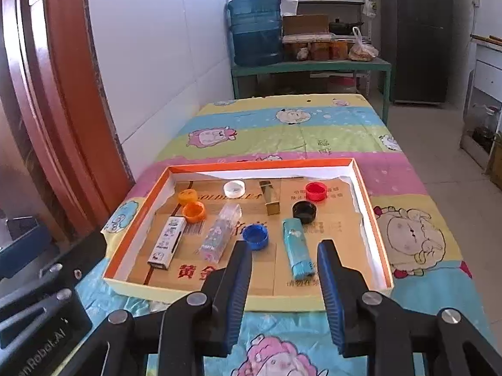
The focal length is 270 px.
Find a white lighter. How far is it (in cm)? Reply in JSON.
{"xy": [166, 245], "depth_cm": 29.1}
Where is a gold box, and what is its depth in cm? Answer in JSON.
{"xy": [271, 197], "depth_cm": 34.6}
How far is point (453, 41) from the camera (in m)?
1.899
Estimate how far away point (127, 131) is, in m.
0.425
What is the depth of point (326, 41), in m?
1.220
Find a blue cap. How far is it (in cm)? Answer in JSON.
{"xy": [255, 235], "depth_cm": 30.6}
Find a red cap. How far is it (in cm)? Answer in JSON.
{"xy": [315, 191], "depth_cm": 38.3}
